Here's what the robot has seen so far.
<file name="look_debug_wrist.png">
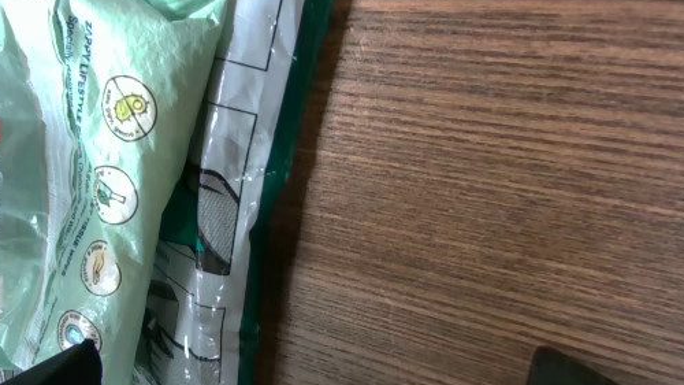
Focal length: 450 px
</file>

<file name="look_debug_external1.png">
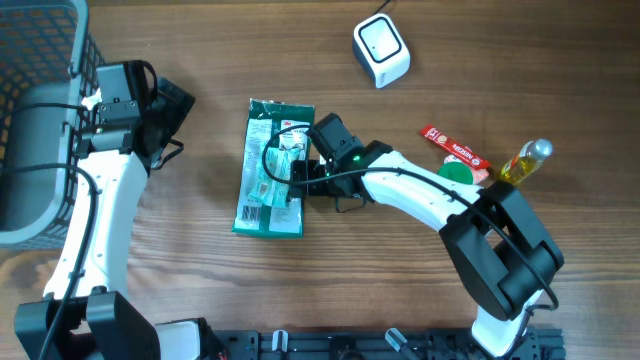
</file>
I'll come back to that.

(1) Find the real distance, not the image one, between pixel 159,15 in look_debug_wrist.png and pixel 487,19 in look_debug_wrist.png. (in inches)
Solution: approximately 2.5 in
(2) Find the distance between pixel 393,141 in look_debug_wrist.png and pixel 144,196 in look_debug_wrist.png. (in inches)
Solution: approximately 2.2 in
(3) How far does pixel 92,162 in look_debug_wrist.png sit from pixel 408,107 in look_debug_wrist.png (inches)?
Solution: approximately 2.7 in
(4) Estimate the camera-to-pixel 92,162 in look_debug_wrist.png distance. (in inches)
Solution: approximately 3.6 in
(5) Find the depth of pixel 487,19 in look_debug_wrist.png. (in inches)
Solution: approximately 3.5 in
